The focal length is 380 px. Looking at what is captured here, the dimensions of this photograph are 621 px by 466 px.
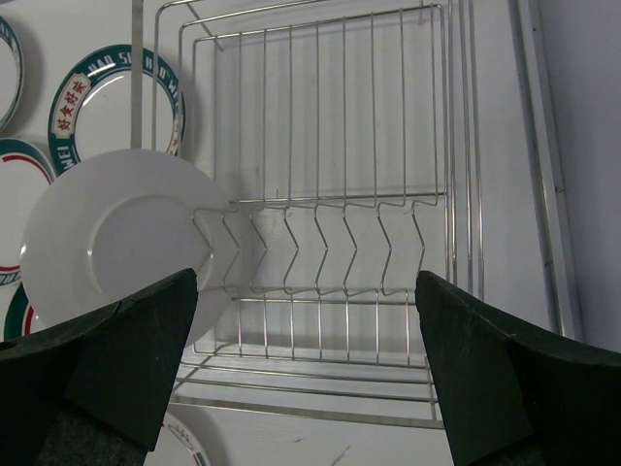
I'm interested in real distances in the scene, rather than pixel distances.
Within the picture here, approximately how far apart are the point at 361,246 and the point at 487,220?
0.128 m

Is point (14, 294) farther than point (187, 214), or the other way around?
point (14, 294)

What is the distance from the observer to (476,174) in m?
0.378

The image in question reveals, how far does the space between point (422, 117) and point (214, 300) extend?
0.279 metres

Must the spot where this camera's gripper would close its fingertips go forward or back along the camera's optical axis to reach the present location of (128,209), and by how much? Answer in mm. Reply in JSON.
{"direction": "forward", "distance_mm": 154}

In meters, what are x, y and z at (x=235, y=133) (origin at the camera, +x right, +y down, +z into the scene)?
(-0.097, -0.114, 0.445)

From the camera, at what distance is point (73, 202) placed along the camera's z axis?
0.296m

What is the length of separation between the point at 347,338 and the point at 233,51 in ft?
1.160

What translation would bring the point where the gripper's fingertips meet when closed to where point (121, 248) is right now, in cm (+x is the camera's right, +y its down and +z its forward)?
(-14.9, -0.5, 14.9)

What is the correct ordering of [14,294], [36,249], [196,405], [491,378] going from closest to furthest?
1. [491,378]
2. [36,249]
3. [196,405]
4. [14,294]

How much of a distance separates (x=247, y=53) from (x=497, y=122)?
28.7 cm

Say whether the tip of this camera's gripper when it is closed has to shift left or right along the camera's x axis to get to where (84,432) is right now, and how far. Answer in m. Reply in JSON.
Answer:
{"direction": "left", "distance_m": 0.044}

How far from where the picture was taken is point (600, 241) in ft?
1.126

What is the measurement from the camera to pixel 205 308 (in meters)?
0.353

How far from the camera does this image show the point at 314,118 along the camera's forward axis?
1.384ft

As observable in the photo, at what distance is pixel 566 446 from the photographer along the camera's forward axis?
0.062m

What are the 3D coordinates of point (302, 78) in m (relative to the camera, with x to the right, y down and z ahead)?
(-0.018, -0.171, 0.427)

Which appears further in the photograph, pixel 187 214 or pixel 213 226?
pixel 213 226

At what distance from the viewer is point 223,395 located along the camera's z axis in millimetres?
441

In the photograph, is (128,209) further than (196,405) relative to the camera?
No

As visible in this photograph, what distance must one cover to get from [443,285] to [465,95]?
1.051 feet

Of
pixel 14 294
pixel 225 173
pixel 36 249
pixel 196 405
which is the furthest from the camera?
pixel 14 294

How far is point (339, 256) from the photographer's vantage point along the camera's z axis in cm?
41.1

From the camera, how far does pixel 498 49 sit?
37.9cm

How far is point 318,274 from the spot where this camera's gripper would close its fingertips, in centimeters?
26.6

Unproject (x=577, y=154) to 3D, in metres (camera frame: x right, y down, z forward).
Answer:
(0.249, -0.073, 0.362)

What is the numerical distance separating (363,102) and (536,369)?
1.246 feet
